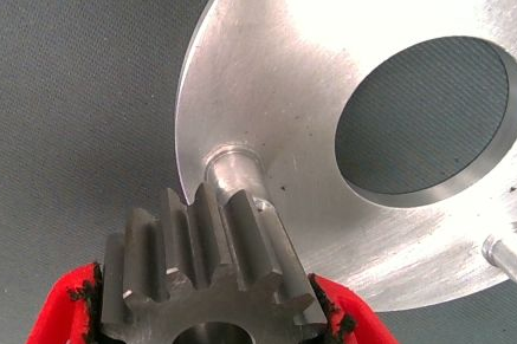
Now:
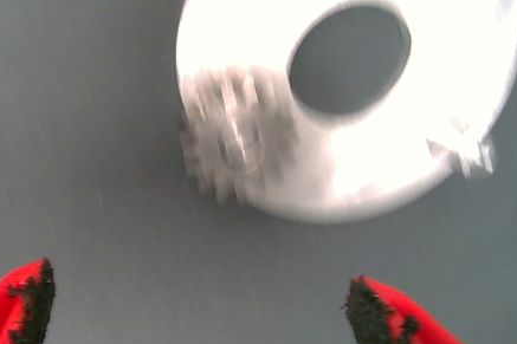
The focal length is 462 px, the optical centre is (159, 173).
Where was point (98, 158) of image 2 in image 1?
[31, 205]
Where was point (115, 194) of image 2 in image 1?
[51, 250]
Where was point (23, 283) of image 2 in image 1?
on the gripper
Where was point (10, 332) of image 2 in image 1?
on the gripper
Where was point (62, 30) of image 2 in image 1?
out of view
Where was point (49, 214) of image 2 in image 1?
out of view
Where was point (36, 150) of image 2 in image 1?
out of view
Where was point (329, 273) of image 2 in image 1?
out of view
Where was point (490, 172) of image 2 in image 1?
out of view
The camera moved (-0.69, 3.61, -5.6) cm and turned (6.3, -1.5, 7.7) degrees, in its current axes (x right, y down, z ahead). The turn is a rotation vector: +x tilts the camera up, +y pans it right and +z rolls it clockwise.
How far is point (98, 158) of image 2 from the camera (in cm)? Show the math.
In image 1: (31, 205)
Lens distortion: small
With the camera's turn undone = (31, 205) rotated by (-6.3, 1.5, -7.7) degrees = (51, 272)
Parallax in y = 272 - 158 = 114 px
Pixels from centre = 272 - 173 = 99 px
Depth = (focal length * move down - pixels from centre * move ahead) / parallax = (462 * 3.61 - 99 * (-5.6)) / 114 = (1667.82 - (-554.4)) / 114 = 2222.22 / 114 = 19.5 cm
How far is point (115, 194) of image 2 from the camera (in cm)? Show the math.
In image 1: (51, 250)
Lens distortion: small
With the camera's turn undone = (51, 250) rotated by (-6.3, 1.5, -7.7) degrees = (76, 316)
Parallax in y = 316 - 194 = 122 px
Pixels from centre = 316 - 173 = 143 px
Depth = (focal length * move down - pixels from centre * move ahead) / parallax = (462 * 3.61 - 143 * (-5.6)) / 122 = (1667.82 - (-800.8)) / 122 = 2468.62 / 122 = 20.2 cm
